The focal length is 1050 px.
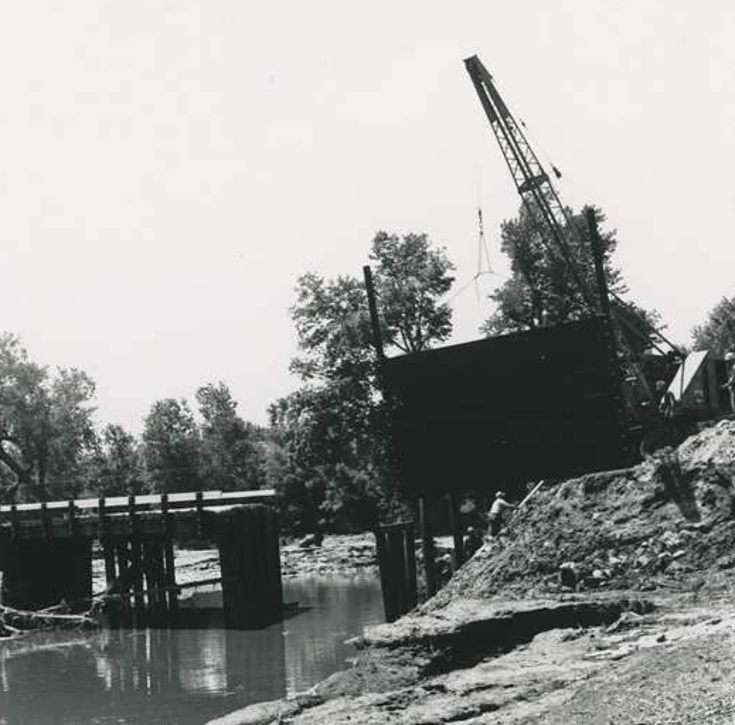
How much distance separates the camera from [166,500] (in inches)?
1196

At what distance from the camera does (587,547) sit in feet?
55.6

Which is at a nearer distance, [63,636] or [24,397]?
[63,636]

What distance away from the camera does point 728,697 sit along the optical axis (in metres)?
8.19

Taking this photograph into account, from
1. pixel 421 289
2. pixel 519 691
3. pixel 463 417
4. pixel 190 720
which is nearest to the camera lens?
pixel 519 691

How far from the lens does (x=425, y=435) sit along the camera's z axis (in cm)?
2359

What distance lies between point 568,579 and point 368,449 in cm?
3434

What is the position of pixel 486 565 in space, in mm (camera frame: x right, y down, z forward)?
(2044, 3493, 17759)

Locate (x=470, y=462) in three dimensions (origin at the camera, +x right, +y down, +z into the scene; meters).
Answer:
(2.34, 2.26, 23.46)

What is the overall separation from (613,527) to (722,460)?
2163 millimetres

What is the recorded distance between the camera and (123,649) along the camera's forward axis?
88.6 feet

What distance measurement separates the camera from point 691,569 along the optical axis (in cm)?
1563

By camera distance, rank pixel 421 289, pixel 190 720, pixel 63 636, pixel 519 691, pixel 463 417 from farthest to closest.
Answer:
pixel 421 289 → pixel 63 636 → pixel 463 417 → pixel 190 720 → pixel 519 691

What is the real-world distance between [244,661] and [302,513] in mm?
37613

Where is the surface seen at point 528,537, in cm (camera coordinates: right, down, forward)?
(277, 300, 1770)

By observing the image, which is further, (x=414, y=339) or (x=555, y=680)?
(x=414, y=339)

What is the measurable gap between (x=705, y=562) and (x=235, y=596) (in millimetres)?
16036

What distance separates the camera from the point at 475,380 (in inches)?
913

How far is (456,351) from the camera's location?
23.0m

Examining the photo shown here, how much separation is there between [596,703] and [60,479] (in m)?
58.5

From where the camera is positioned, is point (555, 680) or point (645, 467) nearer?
point (555, 680)

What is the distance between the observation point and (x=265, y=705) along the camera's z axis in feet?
42.5

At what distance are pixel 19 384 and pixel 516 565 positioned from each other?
142ft
